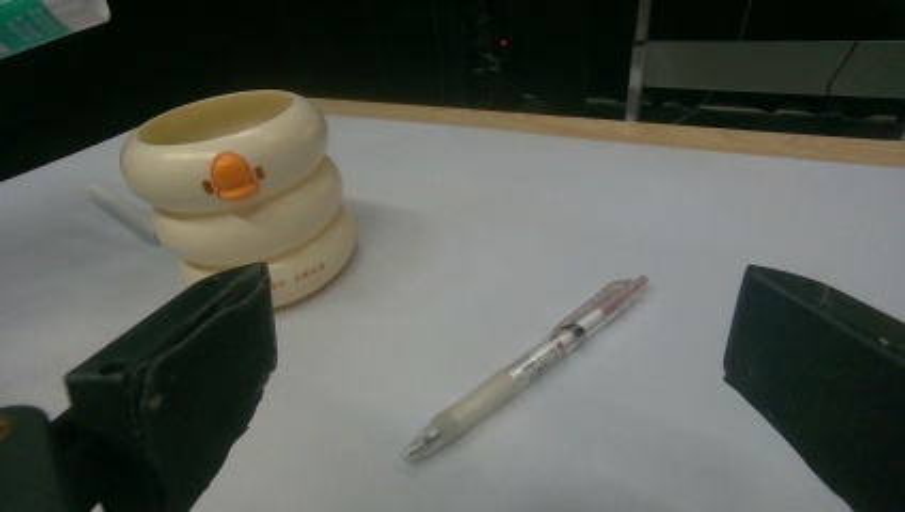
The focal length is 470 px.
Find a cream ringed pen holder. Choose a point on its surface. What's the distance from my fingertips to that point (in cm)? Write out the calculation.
Where the fingertips would meet: pixel (488, 282), depth ≈ 11.2 cm
Cream ringed pen holder: pixel (227, 165), depth ≈ 20.7 cm
Ahead = object depth - fingertip depth = 20.7 - 11.2 = 9.5 cm
Right of the fingertips ≈ -10.9 cm
Down from the fingertips ≈ -4.7 cm
Distance = √(ahead² + right² + down²) = √(9.5² + (-10.9)² + (-4.7)²) = 15.2 cm
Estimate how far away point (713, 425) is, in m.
0.179
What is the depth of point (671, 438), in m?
0.177
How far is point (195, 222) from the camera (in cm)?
22.5
